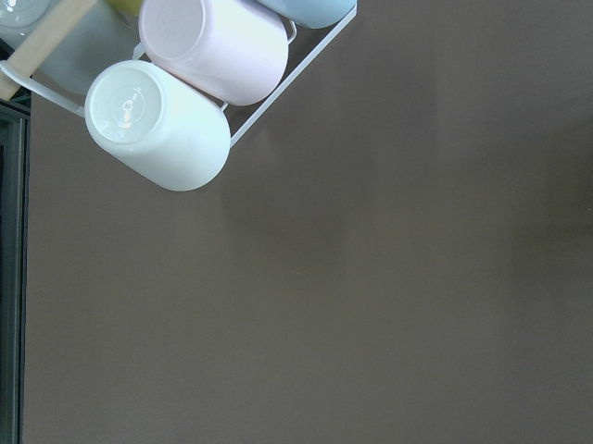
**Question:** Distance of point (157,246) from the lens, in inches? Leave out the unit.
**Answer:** 16.2

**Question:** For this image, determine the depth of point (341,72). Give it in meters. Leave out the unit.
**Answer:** 0.398

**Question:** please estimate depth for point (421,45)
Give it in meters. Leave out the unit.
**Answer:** 0.391

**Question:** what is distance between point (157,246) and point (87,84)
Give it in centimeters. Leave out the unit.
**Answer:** 15.6

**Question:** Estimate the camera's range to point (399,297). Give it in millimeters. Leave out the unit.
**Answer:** 387

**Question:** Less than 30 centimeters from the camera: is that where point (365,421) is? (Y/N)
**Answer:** N

